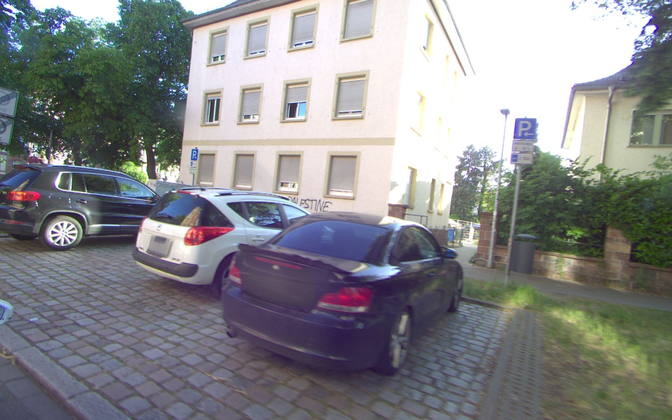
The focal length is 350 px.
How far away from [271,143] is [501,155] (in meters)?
9.53

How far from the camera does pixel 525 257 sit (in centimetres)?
670

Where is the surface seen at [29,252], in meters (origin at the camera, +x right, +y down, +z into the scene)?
(-5.89, 0.61, 6.60)

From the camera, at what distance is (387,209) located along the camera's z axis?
41.2 feet

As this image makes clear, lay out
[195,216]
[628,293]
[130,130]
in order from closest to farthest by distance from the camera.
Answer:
[195,216] → [628,293] → [130,130]

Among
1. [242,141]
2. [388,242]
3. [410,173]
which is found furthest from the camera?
[242,141]

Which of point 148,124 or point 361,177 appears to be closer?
point 361,177

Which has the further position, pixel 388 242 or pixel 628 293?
pixel 628 293

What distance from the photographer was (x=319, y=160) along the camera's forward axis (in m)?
14.1

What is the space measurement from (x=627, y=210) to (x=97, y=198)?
1275 centimetres

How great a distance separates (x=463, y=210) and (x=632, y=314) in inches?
2135

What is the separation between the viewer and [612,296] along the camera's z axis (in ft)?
26.5

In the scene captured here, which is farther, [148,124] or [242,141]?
[148,124]

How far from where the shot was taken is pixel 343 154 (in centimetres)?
1358

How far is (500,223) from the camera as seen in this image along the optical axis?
10.6m

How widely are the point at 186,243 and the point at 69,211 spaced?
4.06 meters

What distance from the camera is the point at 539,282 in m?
9.02

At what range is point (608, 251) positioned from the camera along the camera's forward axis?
9241 mm

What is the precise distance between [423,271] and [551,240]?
831cm

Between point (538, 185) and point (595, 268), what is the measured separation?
8.64 ft

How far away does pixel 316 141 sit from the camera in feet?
46.8

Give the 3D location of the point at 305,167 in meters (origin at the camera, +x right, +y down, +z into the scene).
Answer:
(-1.35, -2.09, 14.50)

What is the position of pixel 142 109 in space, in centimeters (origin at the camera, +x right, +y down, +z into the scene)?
(-1016, -549, 1796)
